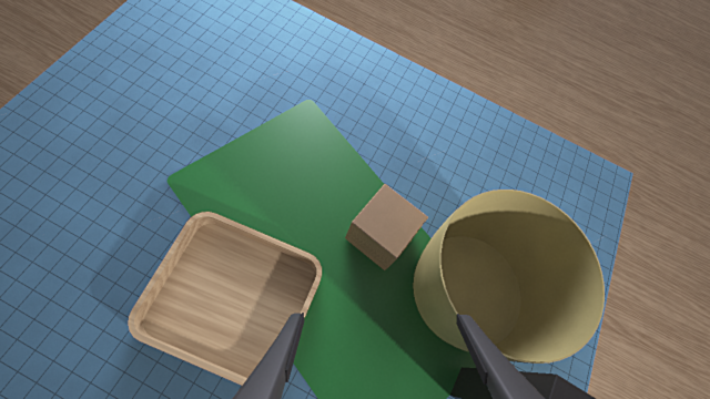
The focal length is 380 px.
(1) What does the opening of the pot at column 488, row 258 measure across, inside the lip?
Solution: 14.5 cm
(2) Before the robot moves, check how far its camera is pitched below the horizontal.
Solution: 66 deg
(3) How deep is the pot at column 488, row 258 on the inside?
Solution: 11.2 cm
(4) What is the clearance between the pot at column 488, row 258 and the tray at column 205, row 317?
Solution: 9.8 cm
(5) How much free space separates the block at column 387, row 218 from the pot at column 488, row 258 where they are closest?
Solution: 1.5 cm
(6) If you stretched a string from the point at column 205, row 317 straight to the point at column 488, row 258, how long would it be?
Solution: 31.4 cm
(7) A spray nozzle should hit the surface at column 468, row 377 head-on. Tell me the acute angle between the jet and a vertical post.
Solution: 90 deg
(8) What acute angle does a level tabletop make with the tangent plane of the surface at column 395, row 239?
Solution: 0 deg
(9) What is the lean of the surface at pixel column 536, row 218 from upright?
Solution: 3 deg
